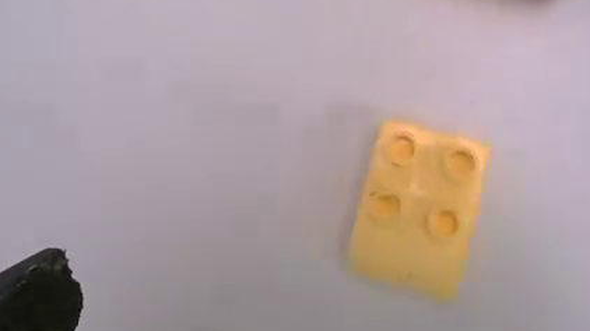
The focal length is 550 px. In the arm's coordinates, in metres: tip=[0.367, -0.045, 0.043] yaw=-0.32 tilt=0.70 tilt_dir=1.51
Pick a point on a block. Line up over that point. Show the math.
Block: pixel (418, 208)
Where the gripper would land: (383, 254)
Offset right in the picture ≈ 0.010 m
Offset up in the picture ≈ 0.013 m
Picture right, in the arm's axes = (cos(yaw), sin(yaw)) = (cos(-0.32), sin(-0.32)) = (0.949, -0.315)
Picture up, in the arm's axes = (-sin(yaw), cos(yaw)) = (0.315, 0.949)
Move = offset right * picture right + offset up * picture up = 0.010 * (0.949, -0.315) + 0.013 * (0.315, 0.949) = (0.014, 0.009) m
Target = tip + move = (0.367, -0.045) + (0.014, 0.009) = (0.381, -0.036) m
Distance to move = sqrt(0.014^2 + 0.009^2) = 0.017 m
Lined up before moving (within 0.02 m)? 0.017 < 0.02, so yes
